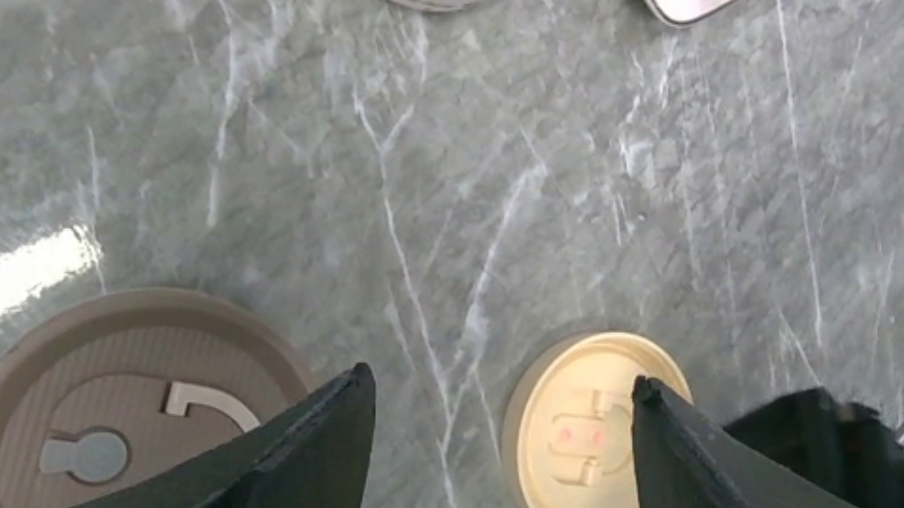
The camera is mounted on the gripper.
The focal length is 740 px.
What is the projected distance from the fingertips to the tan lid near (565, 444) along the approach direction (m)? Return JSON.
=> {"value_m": 0.111}
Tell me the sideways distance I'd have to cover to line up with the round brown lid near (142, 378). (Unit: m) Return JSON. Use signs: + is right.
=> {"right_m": -0.123}
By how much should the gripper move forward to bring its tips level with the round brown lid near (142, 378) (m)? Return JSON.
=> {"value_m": 0.052}
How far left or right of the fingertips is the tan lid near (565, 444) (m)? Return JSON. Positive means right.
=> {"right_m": 0.022}
